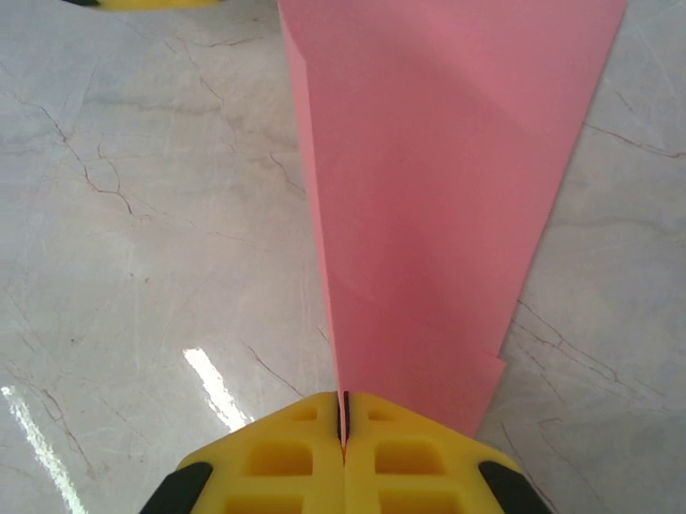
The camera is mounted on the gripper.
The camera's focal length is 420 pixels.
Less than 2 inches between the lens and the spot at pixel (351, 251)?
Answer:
no
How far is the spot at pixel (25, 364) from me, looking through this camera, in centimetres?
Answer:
14.5 centimetres
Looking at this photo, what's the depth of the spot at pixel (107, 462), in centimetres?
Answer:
12.6 centimetres
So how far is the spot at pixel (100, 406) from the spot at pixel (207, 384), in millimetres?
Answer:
39 millimetres
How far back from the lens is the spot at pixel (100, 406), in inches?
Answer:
5.2 inches
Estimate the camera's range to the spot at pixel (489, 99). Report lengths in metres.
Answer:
0.114 metres
